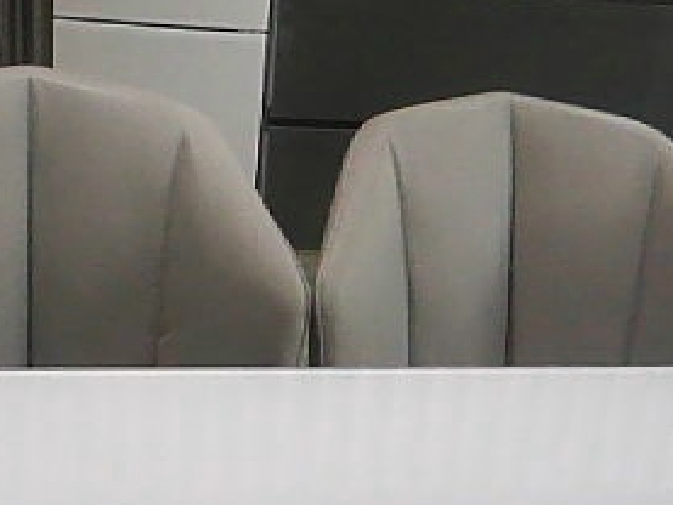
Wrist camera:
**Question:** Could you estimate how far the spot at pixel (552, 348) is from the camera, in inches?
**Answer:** 50.7 in

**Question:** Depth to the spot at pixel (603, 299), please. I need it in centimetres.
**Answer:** 127.8 cm

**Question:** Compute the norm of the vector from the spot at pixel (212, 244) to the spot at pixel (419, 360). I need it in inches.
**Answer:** 10.3 in

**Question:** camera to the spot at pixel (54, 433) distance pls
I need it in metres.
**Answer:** 0.772 m

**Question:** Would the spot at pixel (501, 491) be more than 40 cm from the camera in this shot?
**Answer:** yes

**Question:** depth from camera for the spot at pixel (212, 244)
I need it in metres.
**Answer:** 1.121 m

